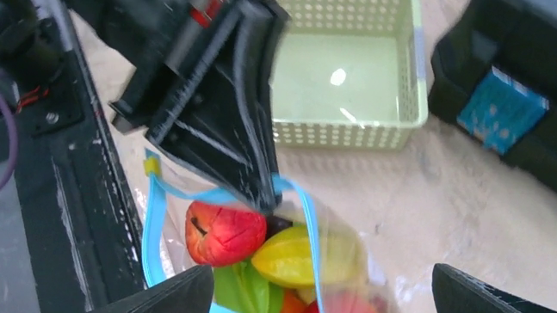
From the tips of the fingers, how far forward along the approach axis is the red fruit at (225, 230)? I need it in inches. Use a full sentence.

For the fingertips to be even with the red fruit at (225, 230), the arm must advance 4.3 in.

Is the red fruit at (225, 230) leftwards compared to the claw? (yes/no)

Yes

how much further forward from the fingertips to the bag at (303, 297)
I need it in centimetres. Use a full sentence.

The forward offset of the bag at (303, 297) from the gripper's fingertips along the tool axis is 9.6 cm.

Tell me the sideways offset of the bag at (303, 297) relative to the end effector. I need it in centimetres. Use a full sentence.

Centering the tool tip on the bag at (303, 297) calls for a sideways translation of 1.8 cm to the left.

